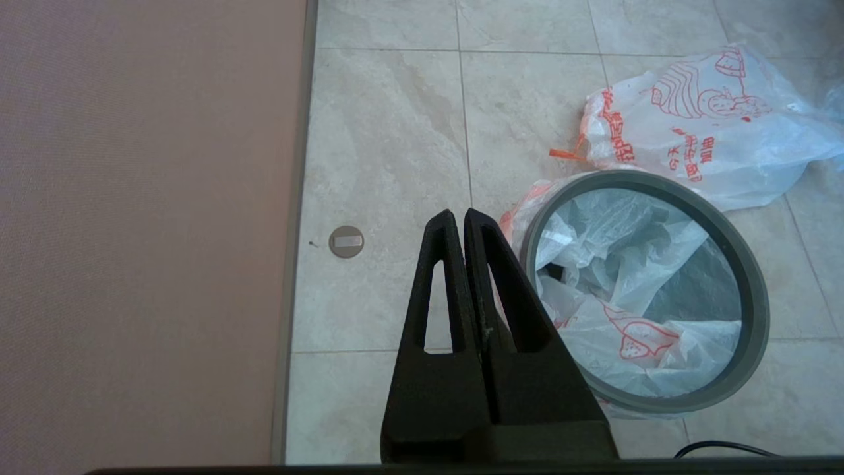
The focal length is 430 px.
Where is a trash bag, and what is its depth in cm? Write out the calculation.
Pixel: (707, 123)
Edges: (683, 59), (738, 208)
Size in pixels = √((738 − 683)² + (208 − 59)²) = 159 px
Actual size ≈ 30.8 cm
Distance from the camera = focal length × actual size ÷ size in pixels = 430 × 30.8 ÷ 159 = 83.3 cm
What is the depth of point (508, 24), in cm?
93.6
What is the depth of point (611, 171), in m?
0.470
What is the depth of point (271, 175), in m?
0.612
